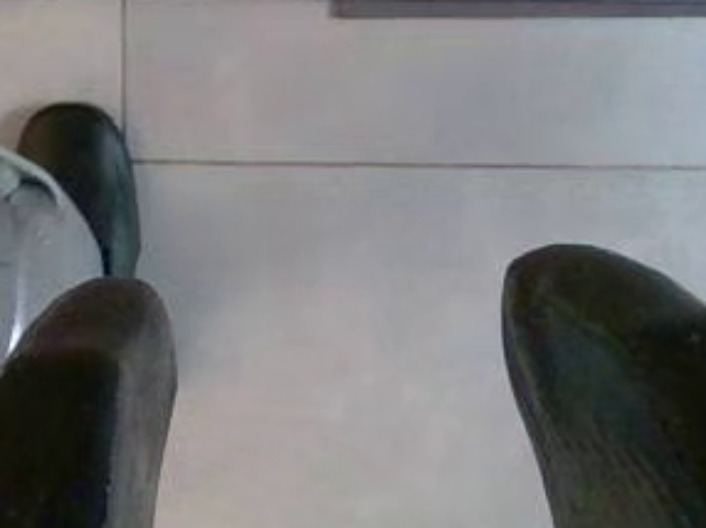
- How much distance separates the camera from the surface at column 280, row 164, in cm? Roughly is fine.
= 62
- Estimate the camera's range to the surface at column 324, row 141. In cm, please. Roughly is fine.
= 62
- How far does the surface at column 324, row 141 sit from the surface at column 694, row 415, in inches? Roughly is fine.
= 22
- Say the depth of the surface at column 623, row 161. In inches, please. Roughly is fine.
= 25
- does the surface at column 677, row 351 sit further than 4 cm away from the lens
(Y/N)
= Y
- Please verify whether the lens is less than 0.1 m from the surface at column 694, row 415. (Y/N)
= Y
